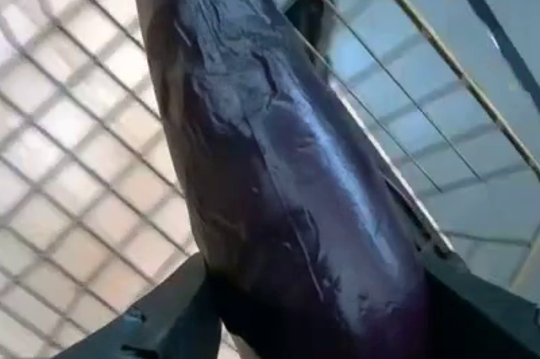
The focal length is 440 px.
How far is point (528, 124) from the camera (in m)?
1.570
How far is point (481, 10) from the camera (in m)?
1.521
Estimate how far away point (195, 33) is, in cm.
9.6
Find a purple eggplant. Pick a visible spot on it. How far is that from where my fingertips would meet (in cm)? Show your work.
Where the fingertips would meet: pixel (310, 279), depth ≈ 10.9 cm
Purple eggplant: pixel (305, 244), depth ≈ 8.3 cm
Forward = object depth - fingertip depth = 8.3 - 10.9 = -2.6 cm
Right of the fingertips ≈ -0.3 cm
Down from the fingertips ≈ -1.1 cm
Distance = √(forward² + right² + down²) = √((-2.6)² + (-0.3)² + (-1.1)²) = 2.8 cm
